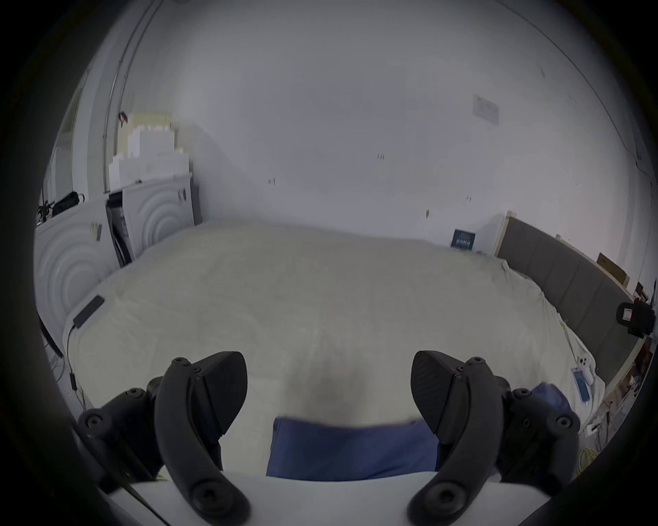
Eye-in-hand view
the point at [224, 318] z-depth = 43.2 cm
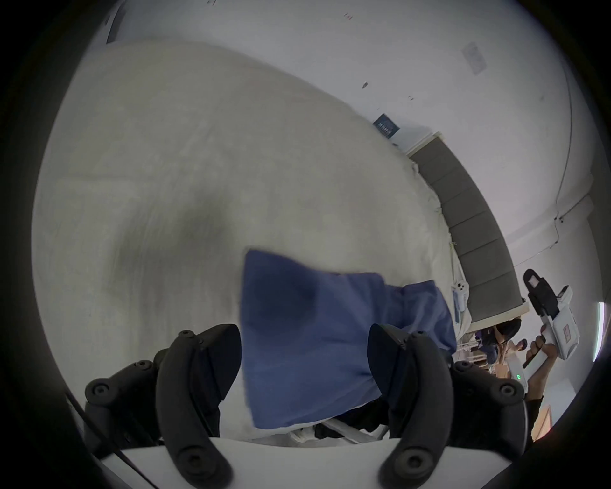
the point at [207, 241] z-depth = 16.3 cm
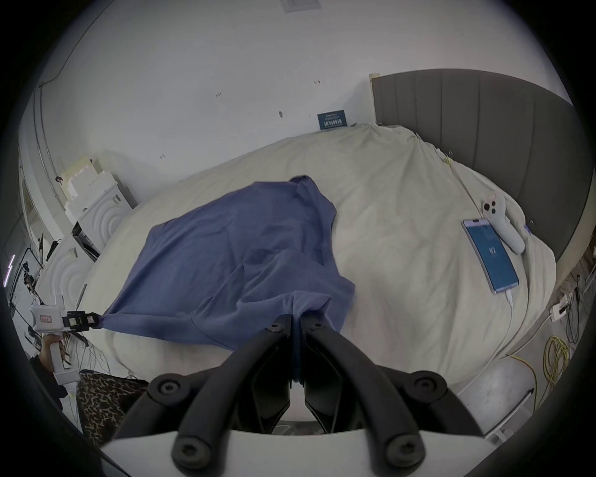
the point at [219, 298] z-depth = 26.0 cm
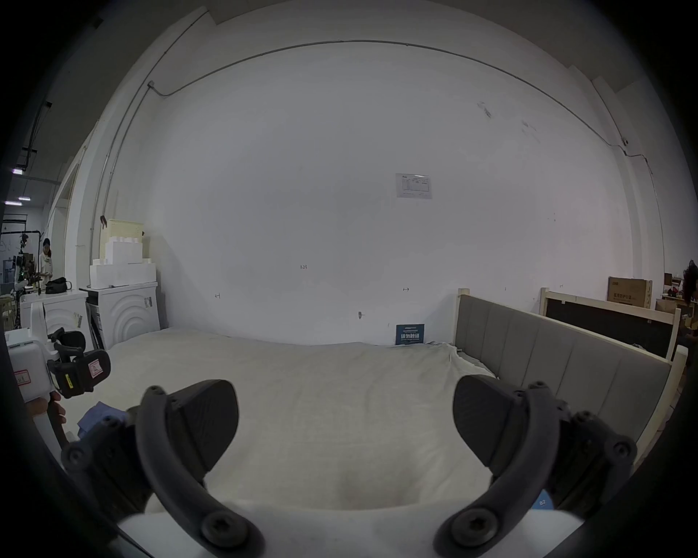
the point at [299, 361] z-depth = 93.9 cm
